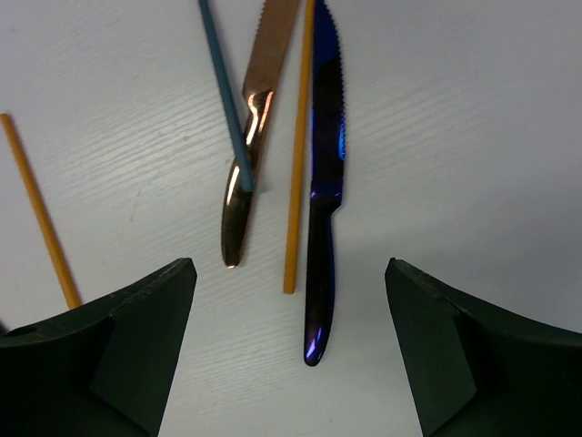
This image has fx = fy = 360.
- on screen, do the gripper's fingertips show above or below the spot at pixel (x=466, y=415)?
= above
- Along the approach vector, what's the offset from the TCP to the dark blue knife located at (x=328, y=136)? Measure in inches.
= 3.4
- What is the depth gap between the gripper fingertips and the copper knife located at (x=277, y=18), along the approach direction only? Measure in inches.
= 5.2
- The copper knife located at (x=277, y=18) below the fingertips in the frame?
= no
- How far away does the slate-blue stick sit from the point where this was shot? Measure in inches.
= 7.9
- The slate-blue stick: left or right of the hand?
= left
